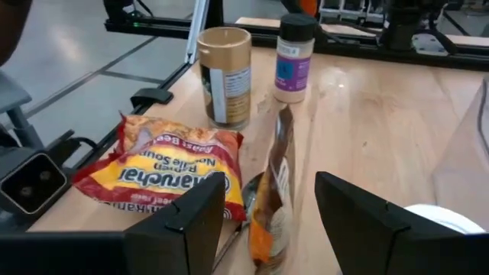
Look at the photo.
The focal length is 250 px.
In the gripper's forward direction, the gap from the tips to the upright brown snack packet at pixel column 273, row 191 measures 7 millimetres.
